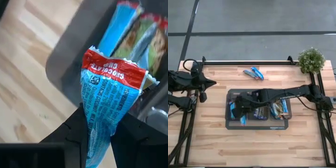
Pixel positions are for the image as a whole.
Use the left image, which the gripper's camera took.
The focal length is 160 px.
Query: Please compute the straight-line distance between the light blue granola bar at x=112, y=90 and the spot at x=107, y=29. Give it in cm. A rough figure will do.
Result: 18 centimetres.
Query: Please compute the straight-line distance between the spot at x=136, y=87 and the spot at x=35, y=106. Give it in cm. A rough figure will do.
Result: 29 centimetres.
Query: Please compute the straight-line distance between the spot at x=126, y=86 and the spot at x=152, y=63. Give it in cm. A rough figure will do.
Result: 15 centimetres.
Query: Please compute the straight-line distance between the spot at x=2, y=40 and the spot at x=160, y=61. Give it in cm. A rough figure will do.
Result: 34 centimetres.
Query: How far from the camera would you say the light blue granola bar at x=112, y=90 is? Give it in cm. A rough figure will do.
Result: 7 centimetres.
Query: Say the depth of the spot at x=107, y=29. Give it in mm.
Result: 235 millimetres.
